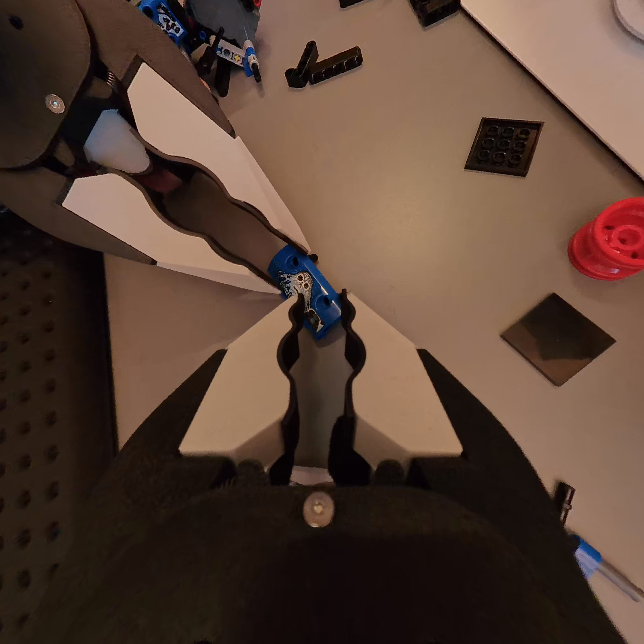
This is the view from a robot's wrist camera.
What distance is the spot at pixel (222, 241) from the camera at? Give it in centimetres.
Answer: The depth is 19.4 centimetres.
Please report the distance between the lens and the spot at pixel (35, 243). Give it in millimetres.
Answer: Around 214 millimetres.
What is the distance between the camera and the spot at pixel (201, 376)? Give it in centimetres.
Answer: 8.3 centimetres from the camera.
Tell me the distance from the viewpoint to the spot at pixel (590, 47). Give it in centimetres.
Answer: Roughly 14.9 centimetres from the viewpoint.
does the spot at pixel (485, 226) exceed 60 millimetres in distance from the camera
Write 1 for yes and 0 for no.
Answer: 1
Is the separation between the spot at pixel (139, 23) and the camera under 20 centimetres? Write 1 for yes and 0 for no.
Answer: 1
